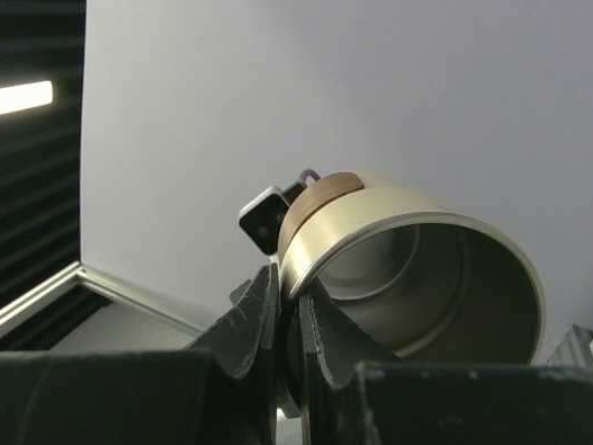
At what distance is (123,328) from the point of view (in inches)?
123.80

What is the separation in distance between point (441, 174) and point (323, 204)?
52.2 centimetres

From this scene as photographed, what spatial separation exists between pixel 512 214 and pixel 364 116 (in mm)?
253

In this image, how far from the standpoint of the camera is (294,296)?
0.12m

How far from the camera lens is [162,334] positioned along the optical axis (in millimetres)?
3096

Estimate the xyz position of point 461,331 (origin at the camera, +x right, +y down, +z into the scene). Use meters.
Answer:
(0.062, 0.041, 0.166)

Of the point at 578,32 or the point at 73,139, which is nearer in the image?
the point at 578,32

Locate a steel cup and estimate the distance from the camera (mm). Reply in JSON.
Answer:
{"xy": [420, 272], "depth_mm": 190}

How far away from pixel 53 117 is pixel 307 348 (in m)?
2.61

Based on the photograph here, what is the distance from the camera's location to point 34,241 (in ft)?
7.98

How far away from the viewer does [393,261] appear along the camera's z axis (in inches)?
7.74

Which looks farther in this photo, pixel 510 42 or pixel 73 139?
pixel 73 139

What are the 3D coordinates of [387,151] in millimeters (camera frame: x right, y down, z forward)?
(134, -104, 653)

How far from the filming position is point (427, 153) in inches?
24.94

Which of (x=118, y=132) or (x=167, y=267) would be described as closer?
(x=118, y=132)

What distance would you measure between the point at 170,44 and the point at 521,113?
53.1 cm

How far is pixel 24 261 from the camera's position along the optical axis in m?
2.42

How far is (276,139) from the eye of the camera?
70.7cm
